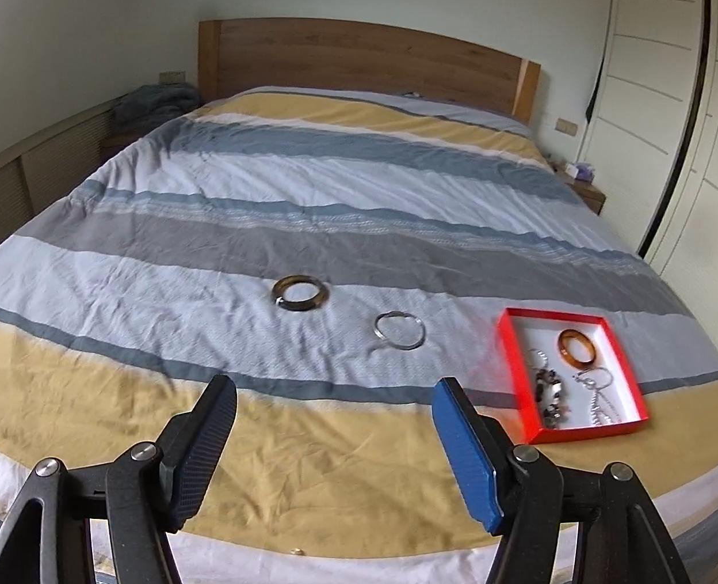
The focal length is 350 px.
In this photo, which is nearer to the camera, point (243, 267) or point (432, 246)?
point (243, 267)

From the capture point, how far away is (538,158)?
1393mm

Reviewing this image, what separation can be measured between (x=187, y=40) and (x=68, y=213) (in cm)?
147.4

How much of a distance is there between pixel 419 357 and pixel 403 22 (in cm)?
175.8

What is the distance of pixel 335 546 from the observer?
0.250 meters

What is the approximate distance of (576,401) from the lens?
411 mm

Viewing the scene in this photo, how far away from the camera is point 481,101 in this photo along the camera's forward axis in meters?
1.652

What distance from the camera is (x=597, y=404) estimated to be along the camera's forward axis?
1.338 ft

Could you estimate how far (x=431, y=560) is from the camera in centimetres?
24.5

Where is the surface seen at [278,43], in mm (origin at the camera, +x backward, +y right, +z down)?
(-1448, -388, -1263)

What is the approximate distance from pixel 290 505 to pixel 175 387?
0.181 m

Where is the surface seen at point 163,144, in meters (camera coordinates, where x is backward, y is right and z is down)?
(-0.959, -0.630, -0.484)

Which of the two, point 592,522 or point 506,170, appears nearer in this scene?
point 592,522

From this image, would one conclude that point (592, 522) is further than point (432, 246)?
No

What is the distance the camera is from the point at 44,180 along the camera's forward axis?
3.348ft

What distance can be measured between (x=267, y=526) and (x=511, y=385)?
33.5 cm

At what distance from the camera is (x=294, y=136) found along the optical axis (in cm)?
112.8
